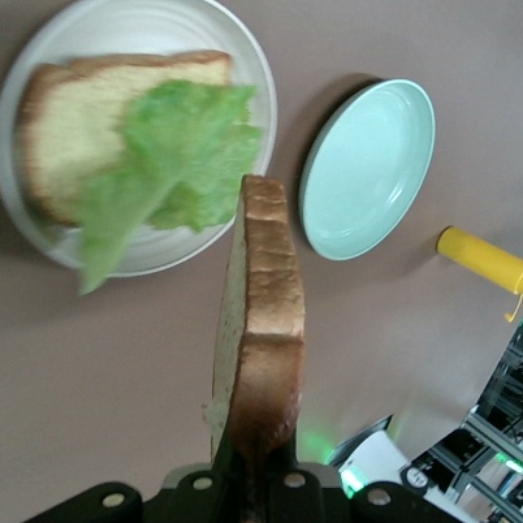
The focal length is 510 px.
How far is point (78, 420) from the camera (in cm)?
44.1
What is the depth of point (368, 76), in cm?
48.8
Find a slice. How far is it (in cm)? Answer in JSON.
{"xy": [74, 102], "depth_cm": 28.7}
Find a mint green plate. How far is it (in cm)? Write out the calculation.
Pixel: (370, 158)
Opposite edges: (322, 255), (409, 81)
Span in pixels = sqrt((409 - 322)**2 + (255 - 81)**2) = 195 px
Real span ~ 19.6 cm
Distance from the camera = focal length * real span / span in pixels = 510 * 19.6 / 195 = 51.3 cm
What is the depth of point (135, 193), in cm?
31.6
